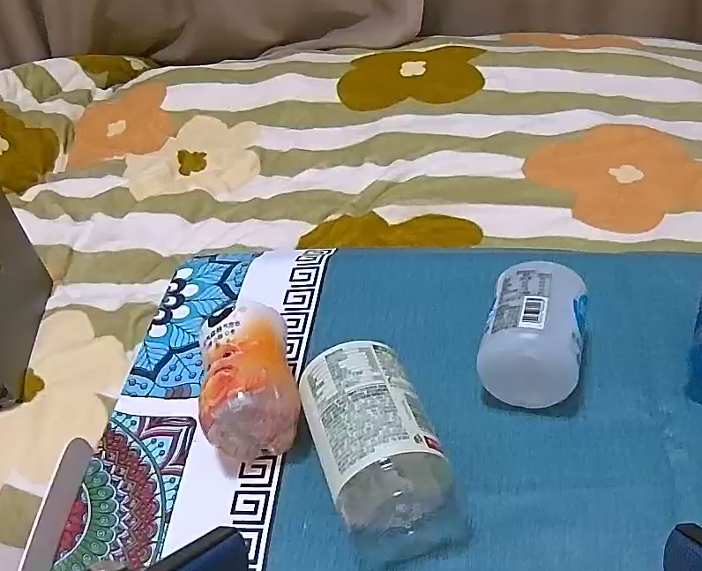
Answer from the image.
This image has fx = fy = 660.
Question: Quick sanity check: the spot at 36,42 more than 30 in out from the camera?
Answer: Yes

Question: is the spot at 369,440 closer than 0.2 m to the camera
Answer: No

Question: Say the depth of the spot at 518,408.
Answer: 380 mm.

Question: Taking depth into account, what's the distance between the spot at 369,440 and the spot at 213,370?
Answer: roughly 108 mm

